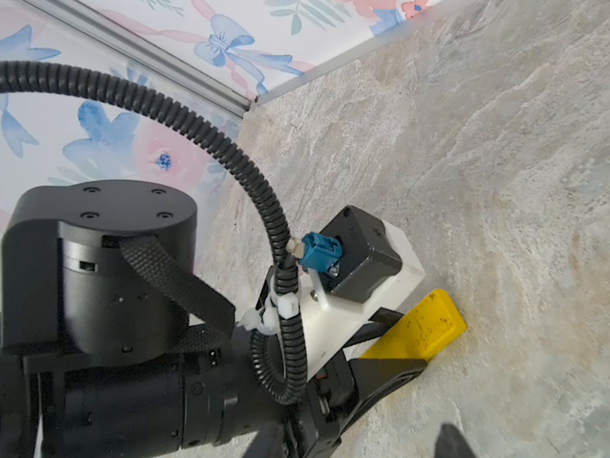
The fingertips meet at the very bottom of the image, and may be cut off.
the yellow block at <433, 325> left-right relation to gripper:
right
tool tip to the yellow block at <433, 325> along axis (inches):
6.3
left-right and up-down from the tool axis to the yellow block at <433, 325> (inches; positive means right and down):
[1.8, 4.2]
